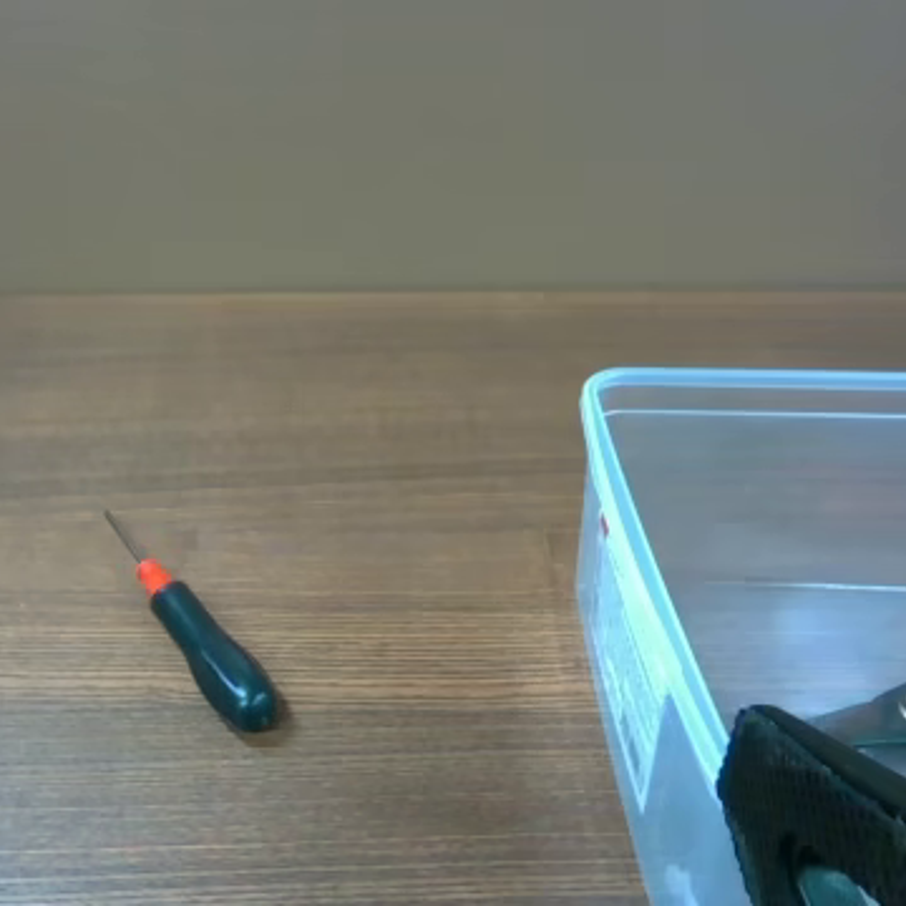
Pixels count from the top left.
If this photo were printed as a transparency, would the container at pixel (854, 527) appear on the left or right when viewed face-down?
left
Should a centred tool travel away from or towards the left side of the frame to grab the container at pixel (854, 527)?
away from
